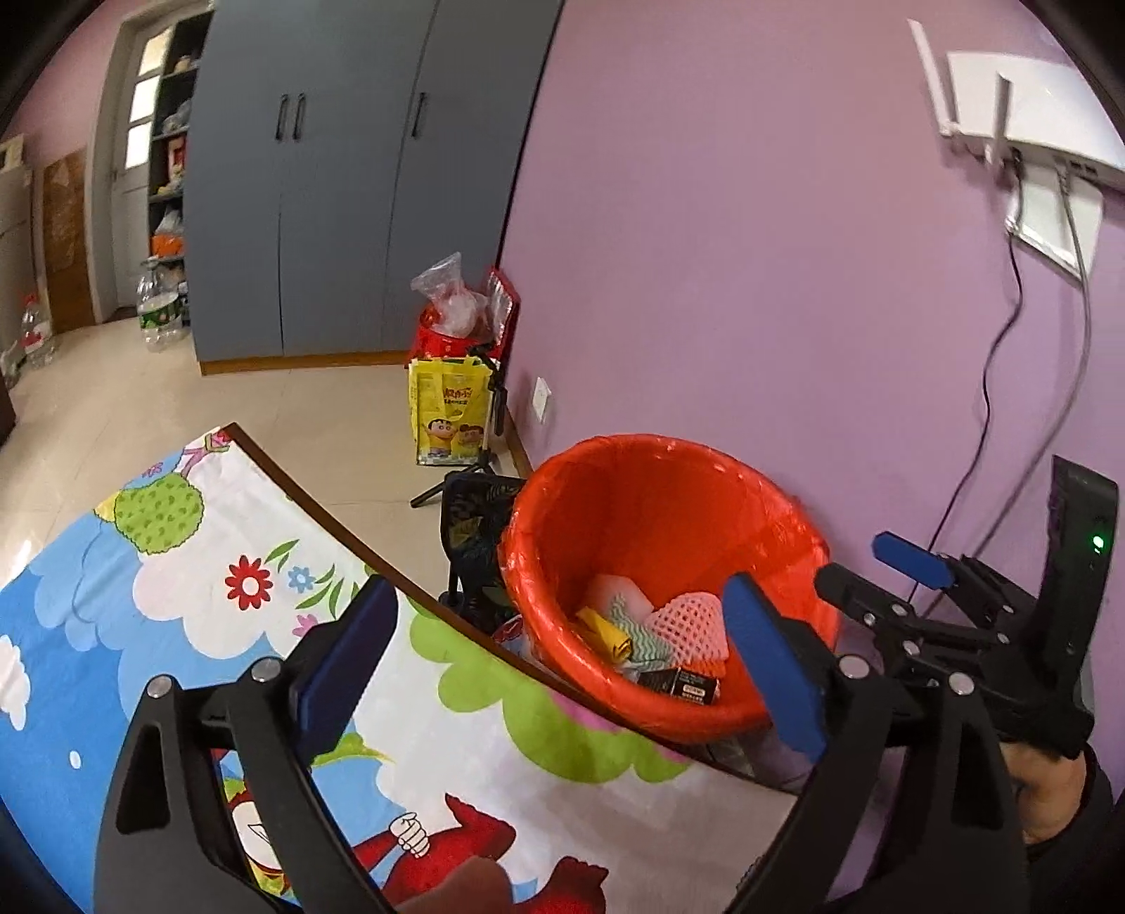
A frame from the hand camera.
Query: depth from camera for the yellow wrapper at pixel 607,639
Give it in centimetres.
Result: 35.1 centimeters.
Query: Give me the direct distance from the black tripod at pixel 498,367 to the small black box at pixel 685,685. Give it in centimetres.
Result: 96.3 centimeters.
